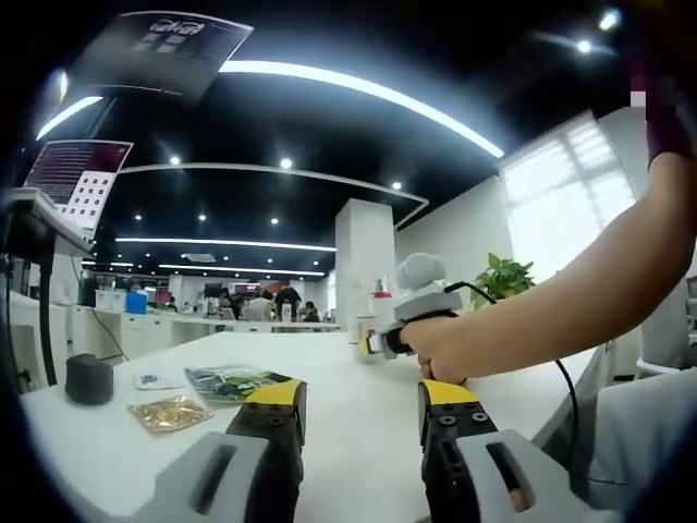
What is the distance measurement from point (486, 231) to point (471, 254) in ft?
1.268

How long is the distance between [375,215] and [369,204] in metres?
0.200

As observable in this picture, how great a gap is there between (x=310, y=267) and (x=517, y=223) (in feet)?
14.287

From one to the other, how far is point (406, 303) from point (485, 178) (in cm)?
337.9

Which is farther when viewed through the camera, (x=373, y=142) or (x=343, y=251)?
(x=343, y=251)

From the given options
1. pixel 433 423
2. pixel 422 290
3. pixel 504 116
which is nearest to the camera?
pixel 433 423

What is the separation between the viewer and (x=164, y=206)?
9.644ft

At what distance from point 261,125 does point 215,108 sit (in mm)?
595

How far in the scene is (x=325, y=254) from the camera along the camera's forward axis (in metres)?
5.165

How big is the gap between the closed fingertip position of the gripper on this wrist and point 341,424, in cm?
6.3

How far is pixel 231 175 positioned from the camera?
2686 mm

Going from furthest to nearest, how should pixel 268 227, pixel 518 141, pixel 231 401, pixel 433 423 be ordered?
pixel 268 227 > pixel 518 141 > pixel 231 401 > pixel 433 423

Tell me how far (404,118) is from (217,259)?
5113 millimetres

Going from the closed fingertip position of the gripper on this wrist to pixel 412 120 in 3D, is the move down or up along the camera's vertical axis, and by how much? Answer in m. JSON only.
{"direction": "up", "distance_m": 1.678}

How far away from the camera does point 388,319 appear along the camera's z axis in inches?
16.90

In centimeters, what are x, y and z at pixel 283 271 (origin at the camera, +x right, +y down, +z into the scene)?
(-177.0, -6.4, 532.5)

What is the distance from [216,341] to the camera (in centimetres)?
53.7

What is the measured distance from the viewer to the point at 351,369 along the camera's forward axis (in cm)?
31.9

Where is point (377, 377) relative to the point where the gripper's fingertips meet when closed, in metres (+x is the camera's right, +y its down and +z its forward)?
(0.028, 0.083, 0.153)

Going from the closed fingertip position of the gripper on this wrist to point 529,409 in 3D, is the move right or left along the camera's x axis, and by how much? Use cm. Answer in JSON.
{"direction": "right", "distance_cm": 13.4}

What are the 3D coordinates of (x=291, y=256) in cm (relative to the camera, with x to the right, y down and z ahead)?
(-156.1, -42.2, 526.3)

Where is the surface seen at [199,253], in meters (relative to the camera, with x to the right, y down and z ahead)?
(-3.839, -0.516, 4.641)

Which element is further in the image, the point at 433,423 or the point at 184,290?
the point at 184,290

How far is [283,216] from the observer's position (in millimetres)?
3861

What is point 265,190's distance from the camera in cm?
311.1

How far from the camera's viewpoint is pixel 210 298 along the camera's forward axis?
4.230 meters

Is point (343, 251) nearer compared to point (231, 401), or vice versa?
point (231, 401)
